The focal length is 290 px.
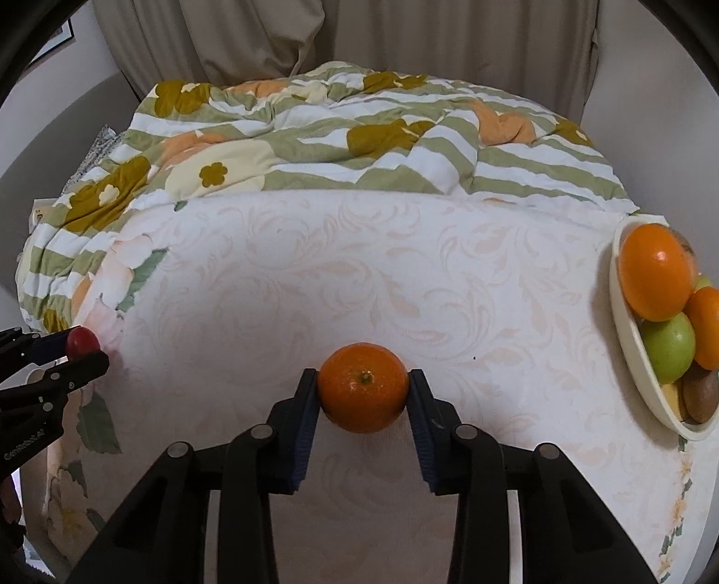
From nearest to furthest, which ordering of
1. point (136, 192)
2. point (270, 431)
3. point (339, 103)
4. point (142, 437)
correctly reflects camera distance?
point (270, 431), point (142, 437), point (136, 192), point (339, 103)

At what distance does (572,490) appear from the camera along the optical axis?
0.141 feet

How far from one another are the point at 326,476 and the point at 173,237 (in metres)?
0.23

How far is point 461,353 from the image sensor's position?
147mm

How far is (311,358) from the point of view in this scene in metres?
0.15

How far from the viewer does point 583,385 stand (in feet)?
0.42

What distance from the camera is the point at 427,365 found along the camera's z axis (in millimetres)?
145

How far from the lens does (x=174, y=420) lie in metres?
0.13

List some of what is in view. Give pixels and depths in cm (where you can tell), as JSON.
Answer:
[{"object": "tablecloth", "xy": [406, 278], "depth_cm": 17.3}, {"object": "curtains", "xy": [341, 33]}, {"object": "cream bowl", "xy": [638, 356]}, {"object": "bright orange mandarin", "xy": [362, 392], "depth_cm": 9.6}]

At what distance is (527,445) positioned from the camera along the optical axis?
116mm

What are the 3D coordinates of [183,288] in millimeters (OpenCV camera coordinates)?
(-130, -4, 182)

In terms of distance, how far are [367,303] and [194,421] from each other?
4.99 inches

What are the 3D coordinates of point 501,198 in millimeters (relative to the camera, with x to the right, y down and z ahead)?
(258, -175, 455)

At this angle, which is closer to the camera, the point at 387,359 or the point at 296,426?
the point at 296,426

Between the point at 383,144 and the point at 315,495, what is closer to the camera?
the point at 315,495

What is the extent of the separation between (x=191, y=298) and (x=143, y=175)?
74.8 cm

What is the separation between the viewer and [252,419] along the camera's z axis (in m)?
0.13

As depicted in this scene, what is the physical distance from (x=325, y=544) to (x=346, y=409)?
8.2cm
